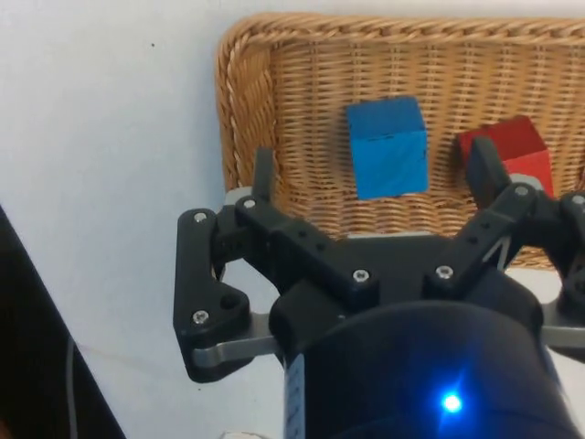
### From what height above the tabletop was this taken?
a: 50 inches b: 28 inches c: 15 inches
c

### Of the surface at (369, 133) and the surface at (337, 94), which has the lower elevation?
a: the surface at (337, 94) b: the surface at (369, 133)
a

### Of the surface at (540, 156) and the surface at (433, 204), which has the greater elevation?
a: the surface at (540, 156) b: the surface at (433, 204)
a

